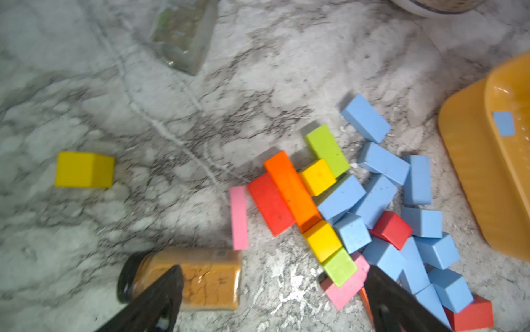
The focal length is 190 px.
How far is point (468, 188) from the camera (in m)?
0.244
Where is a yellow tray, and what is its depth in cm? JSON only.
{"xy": [490, 158], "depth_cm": 20.7}
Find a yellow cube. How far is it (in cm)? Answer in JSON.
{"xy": [83, 168], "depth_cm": 16.9}
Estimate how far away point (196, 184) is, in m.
0.209
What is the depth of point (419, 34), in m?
0.265
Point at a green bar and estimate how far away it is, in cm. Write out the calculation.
Position in the image: (321, 141)
Opposite edges: (314, 129), (341, 173)
Span in the image = sqrt((341 - 314)^2 + (173 - 129)^2) = 52 px
Real span: about 5.8 cm
Depth = focal length * real span / span in the image = 190 * 5.8 / 52 = 21.2 cm
